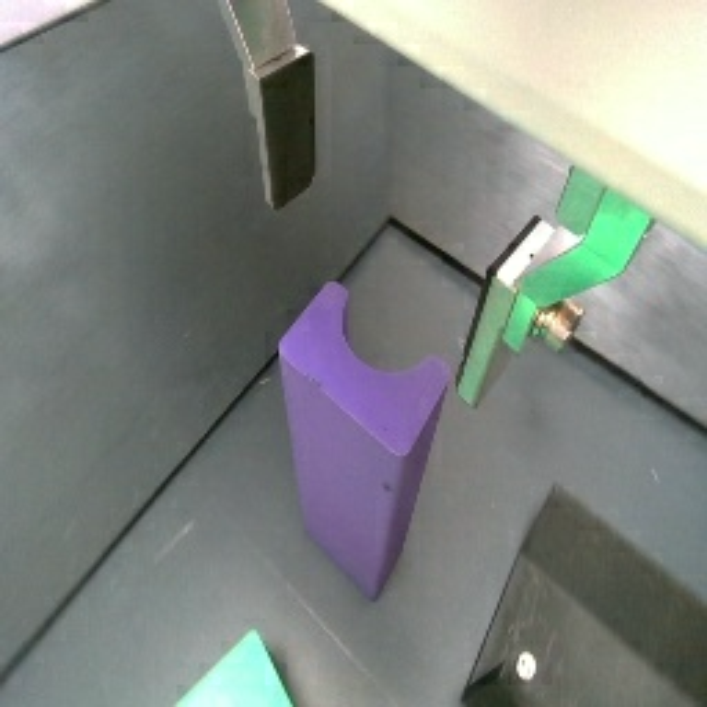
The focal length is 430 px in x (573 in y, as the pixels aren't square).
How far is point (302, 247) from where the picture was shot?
357mm

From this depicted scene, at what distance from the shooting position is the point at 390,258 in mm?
401

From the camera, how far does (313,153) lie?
167mm

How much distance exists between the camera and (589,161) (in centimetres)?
6.6

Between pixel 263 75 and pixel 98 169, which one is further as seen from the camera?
pixel 98 169

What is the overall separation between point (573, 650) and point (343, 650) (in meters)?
0.133

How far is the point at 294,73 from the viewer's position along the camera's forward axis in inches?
5.76

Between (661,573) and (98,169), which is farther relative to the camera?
(98,169)

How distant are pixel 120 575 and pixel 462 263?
0.319 m

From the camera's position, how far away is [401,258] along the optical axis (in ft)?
1.317

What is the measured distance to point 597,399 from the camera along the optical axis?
33.5 cm

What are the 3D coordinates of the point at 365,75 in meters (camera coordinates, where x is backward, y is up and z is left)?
(-0.395, 0.193, -0.019)

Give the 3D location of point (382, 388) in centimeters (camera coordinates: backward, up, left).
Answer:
(-15.9, -0.9, -1.4)

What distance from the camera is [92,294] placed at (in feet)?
0.875

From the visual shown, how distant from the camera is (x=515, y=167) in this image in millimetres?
364

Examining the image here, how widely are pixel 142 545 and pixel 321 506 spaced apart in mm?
133

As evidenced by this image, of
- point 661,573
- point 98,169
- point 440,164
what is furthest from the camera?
point 440,164

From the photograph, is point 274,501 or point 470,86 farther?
point 274,501

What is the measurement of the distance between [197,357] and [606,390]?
0.312 m

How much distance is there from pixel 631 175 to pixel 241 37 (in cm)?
12.0

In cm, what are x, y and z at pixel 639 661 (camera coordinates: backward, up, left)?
(-24.6, -13.2, -16.9)

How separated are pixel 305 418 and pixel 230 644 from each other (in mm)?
140

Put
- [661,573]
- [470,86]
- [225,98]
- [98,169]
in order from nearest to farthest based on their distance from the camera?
[470,86] < [661,573] < [98,169] < [225,98]
